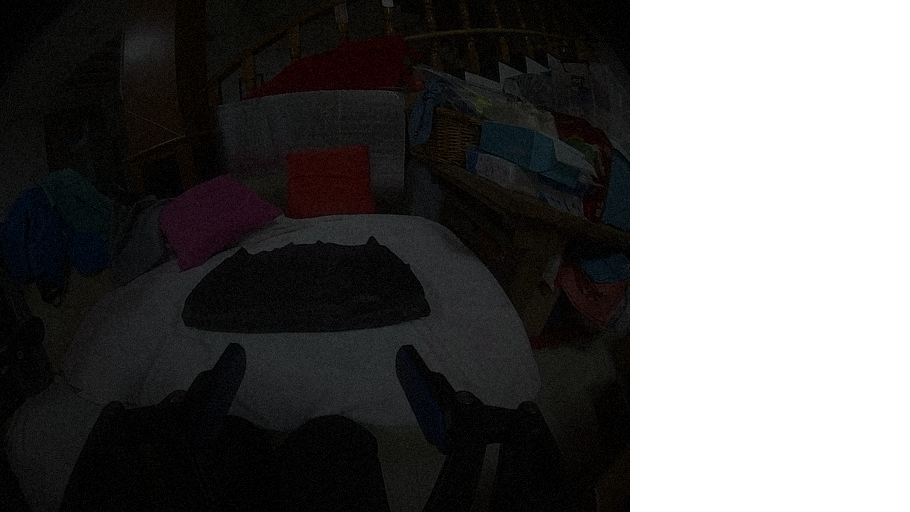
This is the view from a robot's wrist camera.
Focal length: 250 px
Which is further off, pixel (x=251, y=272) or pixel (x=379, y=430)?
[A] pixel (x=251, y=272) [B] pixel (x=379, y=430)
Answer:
A
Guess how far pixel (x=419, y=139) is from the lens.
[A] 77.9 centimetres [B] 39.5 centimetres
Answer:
A
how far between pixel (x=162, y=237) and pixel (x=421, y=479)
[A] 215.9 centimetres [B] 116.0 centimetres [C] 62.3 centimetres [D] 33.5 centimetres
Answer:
B
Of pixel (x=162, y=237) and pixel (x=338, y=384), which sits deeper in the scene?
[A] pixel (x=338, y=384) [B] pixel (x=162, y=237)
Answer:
B
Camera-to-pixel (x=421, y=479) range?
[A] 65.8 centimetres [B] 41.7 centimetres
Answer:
B
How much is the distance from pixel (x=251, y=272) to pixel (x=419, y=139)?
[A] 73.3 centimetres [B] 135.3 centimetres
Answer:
A
